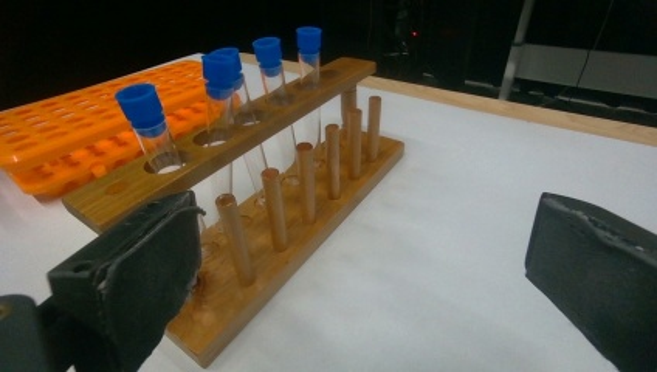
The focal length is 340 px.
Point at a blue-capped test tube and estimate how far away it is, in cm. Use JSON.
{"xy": [138, 98], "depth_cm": 13.9}
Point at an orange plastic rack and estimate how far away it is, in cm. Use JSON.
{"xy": [67, 137], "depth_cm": 28.5}
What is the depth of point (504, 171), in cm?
29.6
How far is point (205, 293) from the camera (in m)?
0.188
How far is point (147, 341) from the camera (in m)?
0.066
